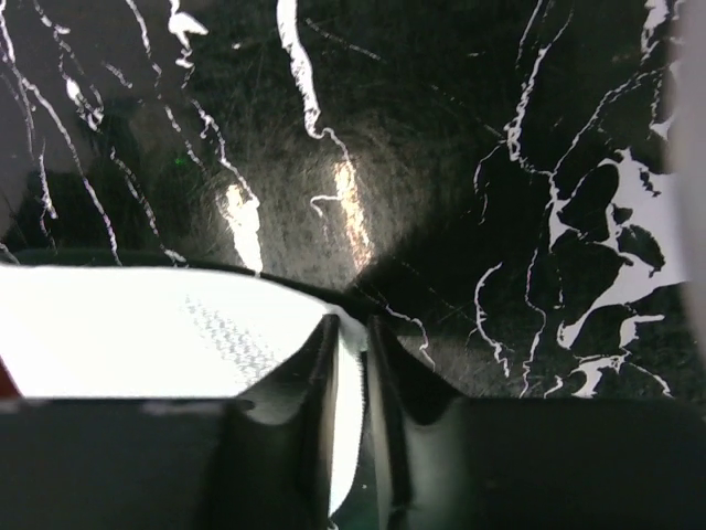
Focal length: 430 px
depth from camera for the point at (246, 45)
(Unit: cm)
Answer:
12.8 cm
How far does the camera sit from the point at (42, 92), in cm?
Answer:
16.2 cm
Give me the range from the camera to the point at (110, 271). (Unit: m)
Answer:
0.188 m
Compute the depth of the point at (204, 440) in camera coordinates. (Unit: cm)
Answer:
3.3 cm
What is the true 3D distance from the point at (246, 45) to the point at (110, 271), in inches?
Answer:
4.6 in
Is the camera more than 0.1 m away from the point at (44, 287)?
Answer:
Yes
